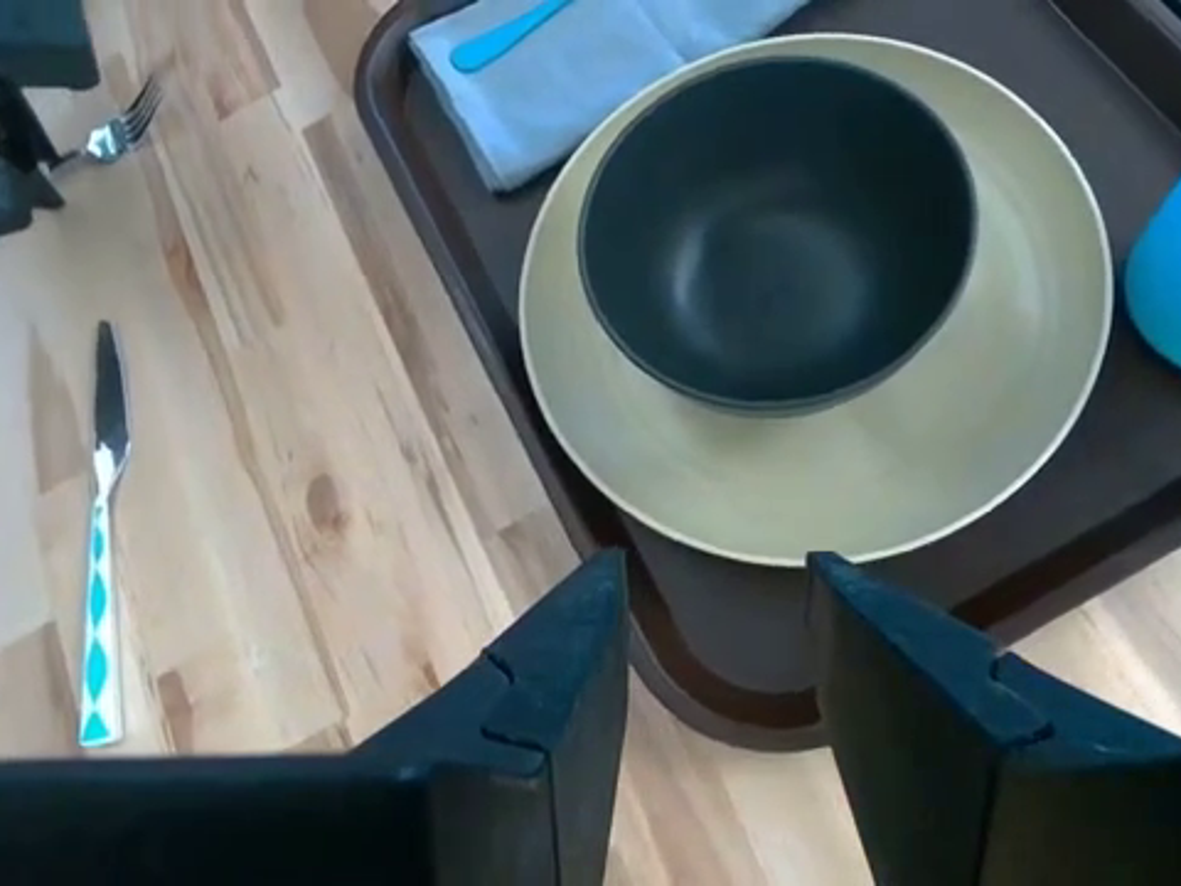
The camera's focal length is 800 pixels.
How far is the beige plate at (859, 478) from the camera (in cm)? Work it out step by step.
Actual size ≈ 25.0 cm
Edge pixels: (522, 300), (1110, 300)
Size in the image = 1110 − 522 = 588 px
Distance from the camera = focal length × actual size ÷ size in the image = 800 × 25.0 ÷ 588 = 34.0 cm
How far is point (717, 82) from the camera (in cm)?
32.2
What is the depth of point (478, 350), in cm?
37.8
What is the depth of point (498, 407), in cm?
39.7
